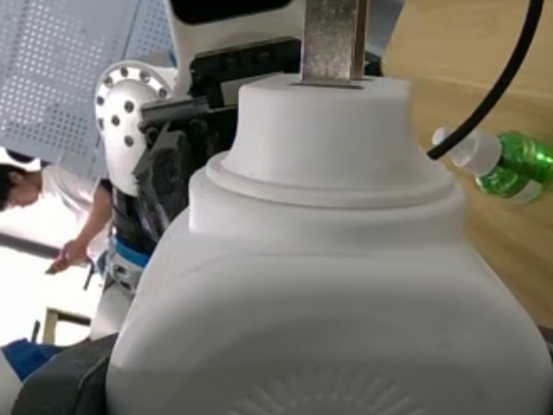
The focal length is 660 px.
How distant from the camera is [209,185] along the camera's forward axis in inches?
3.31

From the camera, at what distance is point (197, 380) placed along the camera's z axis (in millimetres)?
75

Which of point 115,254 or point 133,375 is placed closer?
point 133,375

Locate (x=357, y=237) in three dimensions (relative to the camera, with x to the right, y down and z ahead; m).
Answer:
(0.009, 0.004, 0.076)

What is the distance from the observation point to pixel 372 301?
0.07 meters

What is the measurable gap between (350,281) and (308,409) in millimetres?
17

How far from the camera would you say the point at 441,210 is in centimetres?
8.0

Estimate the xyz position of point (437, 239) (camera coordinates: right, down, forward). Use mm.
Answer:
(19, 4, 80)

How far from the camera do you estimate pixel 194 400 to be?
7.6cm

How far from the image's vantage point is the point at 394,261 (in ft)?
0.25

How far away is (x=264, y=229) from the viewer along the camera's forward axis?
7.8 centimetres

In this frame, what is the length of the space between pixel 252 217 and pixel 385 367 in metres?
0.02

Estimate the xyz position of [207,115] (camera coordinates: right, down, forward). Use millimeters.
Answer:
(-23, -30, 220)

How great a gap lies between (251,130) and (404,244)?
0.075 feet

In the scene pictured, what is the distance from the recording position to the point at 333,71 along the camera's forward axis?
0.275ft

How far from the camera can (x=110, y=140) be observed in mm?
312

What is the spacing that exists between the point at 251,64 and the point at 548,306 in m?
0.28

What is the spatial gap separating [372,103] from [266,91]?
0.49 inches

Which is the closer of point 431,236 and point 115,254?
point 431,236

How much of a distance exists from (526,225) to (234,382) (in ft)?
1.33
